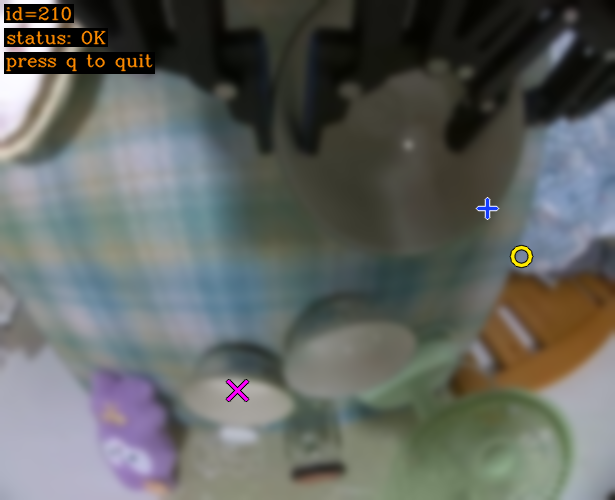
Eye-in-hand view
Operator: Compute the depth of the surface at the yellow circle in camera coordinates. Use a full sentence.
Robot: The surface at the yellow circle is at a depth of 63.3 cm.
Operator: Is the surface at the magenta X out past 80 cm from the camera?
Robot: No.
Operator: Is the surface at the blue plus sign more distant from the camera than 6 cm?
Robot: Yes.
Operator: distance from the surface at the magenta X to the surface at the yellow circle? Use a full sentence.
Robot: The 3D distance between the surface at the magenta X and the surface at the yellow circle comes to 77.6 cm.
